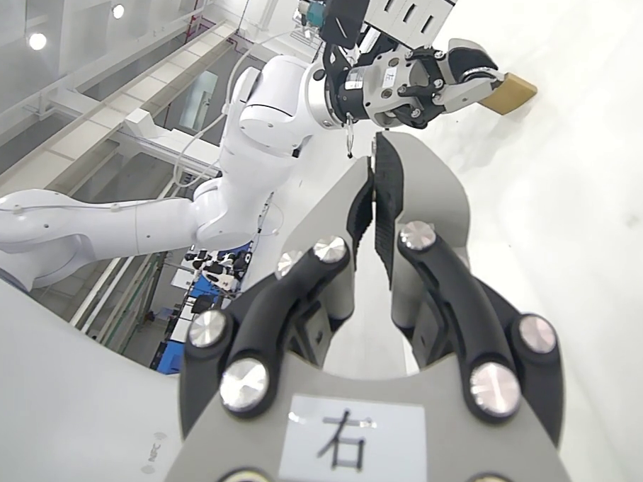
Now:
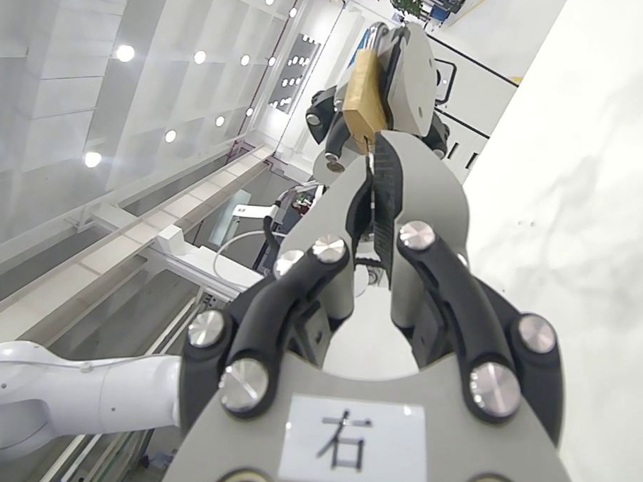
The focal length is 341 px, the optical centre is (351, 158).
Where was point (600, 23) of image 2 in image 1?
out of view
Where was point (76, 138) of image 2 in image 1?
[14, 17]
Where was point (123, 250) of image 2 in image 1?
[92, 135]
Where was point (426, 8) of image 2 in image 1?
out of view
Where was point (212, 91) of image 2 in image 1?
out of view
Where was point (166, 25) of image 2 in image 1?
out of view
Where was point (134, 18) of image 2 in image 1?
out of view
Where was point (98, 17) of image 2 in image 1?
out of view
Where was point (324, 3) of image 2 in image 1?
out of view
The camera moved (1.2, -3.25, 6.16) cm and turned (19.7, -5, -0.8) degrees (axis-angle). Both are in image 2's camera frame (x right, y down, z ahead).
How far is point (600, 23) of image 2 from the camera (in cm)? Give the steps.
Match in image 1: out of view, so can't triangulate
Estimated depth ≈ 38.1 cm
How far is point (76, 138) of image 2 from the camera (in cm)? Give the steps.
Match in image 1: (14, 17)
Lens distortion: too large to triangulate
Estimated depth ≈ 377.3 cm
